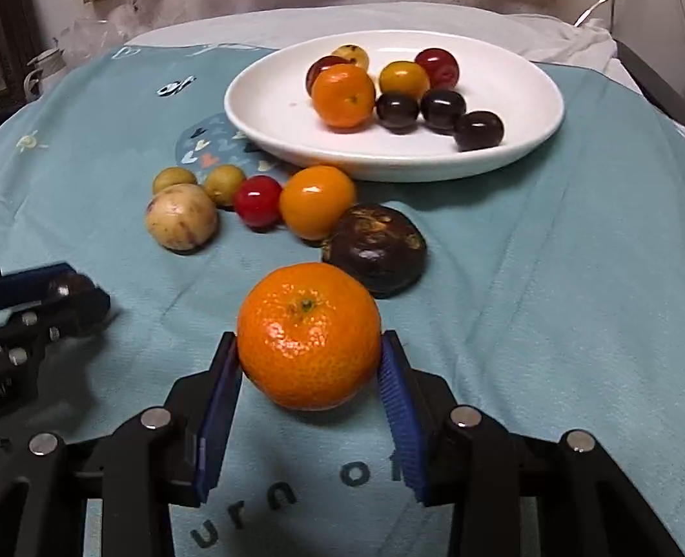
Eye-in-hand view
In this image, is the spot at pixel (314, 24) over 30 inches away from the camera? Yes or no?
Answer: no
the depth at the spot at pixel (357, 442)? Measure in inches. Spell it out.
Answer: five inches
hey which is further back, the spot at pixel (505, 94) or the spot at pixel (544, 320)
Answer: the spot at pixel (505, 94)
